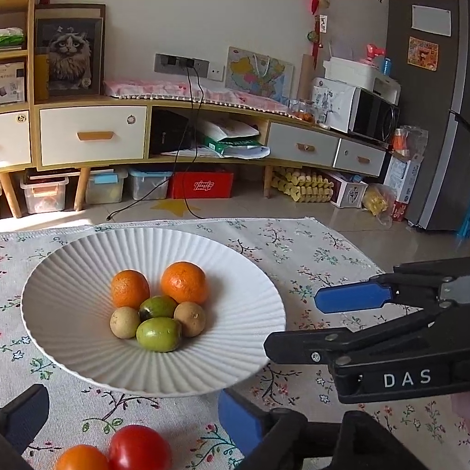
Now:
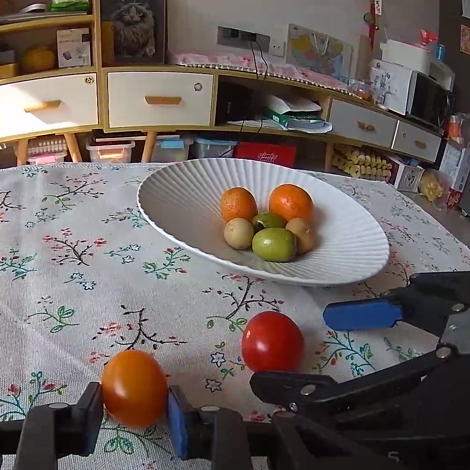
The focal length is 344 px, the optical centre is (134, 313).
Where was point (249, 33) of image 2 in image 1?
[187, 59]
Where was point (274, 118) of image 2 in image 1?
[210, 146]
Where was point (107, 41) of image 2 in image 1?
[42, 75]
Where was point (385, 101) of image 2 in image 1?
[327, 120]
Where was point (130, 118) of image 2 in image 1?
[62, 155]
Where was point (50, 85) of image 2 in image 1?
out of view
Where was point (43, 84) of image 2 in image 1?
out of view
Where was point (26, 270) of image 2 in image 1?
out of view
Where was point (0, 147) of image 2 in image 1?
out of view
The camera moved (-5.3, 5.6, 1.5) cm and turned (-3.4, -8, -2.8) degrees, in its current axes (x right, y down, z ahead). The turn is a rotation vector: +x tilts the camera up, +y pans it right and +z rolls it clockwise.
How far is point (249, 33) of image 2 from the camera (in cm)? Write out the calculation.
In image 1: (187, 59)
Lens distortion: too large to triangulate
Estimated depth: about 101.8 cm
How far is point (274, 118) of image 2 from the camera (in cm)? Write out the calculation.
In image 1: (210, 146)
Lens distortion: too large to triangulate
Estimated depth: about 113.2 cm
